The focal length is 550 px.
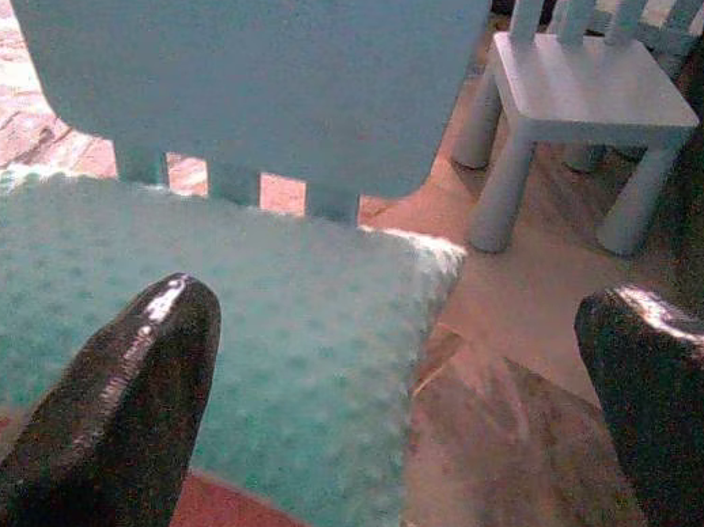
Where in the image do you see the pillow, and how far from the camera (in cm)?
(307,338), 34.1 cm

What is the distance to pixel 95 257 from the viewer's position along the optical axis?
14.99 inches

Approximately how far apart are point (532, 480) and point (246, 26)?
0.724 meters

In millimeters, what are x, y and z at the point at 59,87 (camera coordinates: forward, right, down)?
(476, -253, -152)

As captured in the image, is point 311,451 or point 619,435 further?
point 311,451

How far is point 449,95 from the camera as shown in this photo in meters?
0.394

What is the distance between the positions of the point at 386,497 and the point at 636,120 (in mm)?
814

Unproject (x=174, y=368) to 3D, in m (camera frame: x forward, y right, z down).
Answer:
(0.080, -0.026, 0.015)

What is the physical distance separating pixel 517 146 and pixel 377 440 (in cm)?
72.4

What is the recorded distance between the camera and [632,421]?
0.085 meters

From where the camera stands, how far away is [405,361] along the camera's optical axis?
354 mm

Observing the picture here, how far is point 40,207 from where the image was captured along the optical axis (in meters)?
0.430

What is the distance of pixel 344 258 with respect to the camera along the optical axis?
1.330 ft

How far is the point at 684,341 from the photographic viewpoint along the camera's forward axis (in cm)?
7.4

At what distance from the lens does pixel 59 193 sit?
0.445 m

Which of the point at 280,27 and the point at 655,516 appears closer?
the point at 655,516

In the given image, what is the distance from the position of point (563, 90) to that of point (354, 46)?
670 mm

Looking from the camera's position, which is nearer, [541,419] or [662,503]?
[662,503]
